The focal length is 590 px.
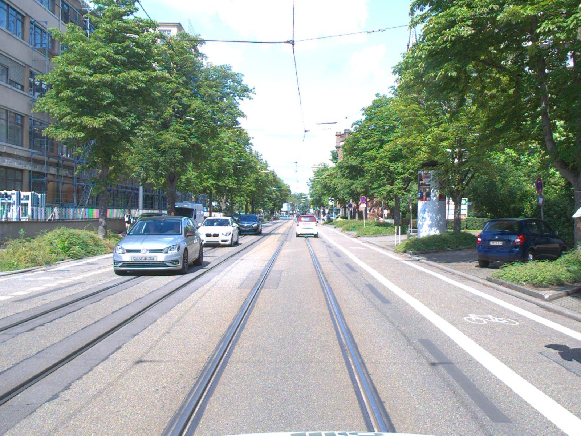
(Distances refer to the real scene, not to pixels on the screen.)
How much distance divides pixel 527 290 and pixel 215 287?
21.3 ft

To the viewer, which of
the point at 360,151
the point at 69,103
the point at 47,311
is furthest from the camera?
the point at 360,151

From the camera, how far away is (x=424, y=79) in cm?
1612

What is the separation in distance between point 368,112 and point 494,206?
50.0 ft

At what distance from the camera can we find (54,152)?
5339 cm

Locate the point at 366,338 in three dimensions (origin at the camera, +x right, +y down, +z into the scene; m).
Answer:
(0.94, 1.43, 7.30)

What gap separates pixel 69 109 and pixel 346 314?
62.9 ft

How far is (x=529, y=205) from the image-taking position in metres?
30.1

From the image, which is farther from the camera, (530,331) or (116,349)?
(530,331)

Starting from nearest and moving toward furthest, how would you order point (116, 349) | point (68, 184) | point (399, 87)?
point (116, 349)
point (399, 87)
point (68, 184)

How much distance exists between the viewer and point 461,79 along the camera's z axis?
1736 centimetres

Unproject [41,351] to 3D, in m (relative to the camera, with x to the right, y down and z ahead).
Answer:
(-2.80, 1.43, 6.69)

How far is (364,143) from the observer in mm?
47752

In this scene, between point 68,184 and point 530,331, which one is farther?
point 68,184

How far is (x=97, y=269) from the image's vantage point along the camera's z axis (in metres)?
17.1

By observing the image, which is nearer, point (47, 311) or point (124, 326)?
point (124, 326)

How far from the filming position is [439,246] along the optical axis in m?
26.7

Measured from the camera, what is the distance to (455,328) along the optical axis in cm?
804

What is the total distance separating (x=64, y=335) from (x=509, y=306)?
291 inches

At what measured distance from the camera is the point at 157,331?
7638mm

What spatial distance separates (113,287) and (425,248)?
16.6m

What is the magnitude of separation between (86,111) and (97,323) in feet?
71.6

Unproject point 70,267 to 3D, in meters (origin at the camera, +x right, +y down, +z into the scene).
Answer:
(-6.68, 1.43, 18.05)
